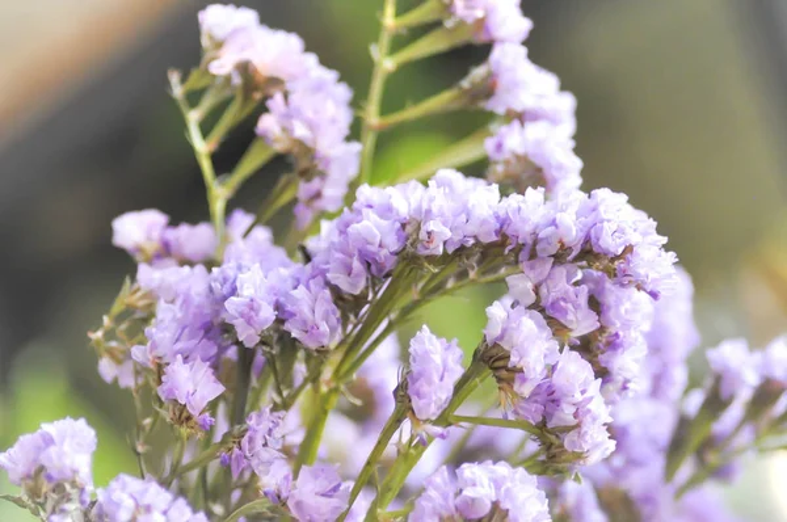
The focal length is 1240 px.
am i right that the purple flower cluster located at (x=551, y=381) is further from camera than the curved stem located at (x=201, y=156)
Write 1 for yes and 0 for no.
0
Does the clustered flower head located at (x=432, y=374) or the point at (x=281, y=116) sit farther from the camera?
The point at (x=281, y=116).
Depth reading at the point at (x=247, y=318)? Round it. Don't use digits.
Nineteen centimetres.
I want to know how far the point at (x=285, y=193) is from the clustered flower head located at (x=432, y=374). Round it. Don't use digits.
Six centimetres.
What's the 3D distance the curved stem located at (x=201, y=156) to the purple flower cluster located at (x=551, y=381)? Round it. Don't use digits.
Nine centimetres.
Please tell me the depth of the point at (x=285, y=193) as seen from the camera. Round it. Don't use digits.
Twenty-three centimetres.
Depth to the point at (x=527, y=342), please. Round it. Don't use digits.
Eighteen centimetres.
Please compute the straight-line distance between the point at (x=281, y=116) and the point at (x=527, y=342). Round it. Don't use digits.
Seven centimetres.
